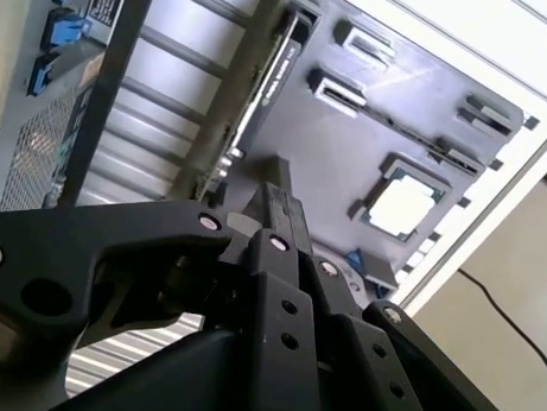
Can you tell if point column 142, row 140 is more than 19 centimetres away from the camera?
yes
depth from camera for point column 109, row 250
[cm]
8.6 centimetres
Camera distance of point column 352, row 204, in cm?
39.4 centimetres
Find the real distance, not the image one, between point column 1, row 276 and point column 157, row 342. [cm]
42.9 centimetres
